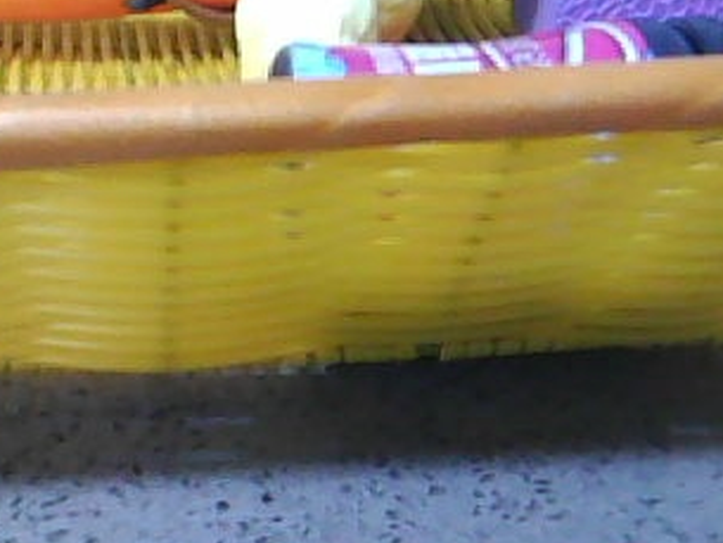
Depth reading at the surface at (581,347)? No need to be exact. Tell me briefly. The depth of the surface at (581,347) is 21cm.
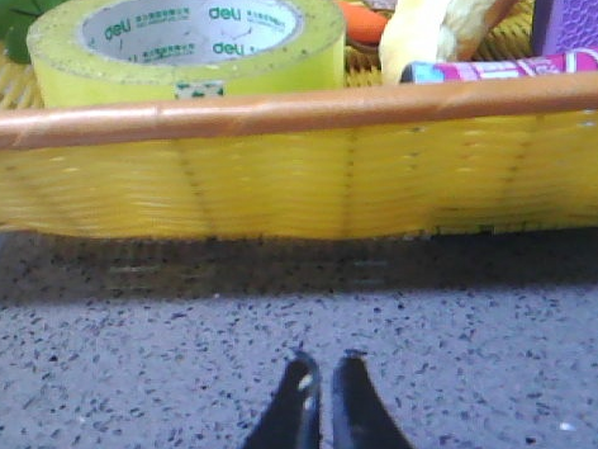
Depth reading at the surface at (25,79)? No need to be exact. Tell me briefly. The depth of the surface at (25,79) is 28cm.
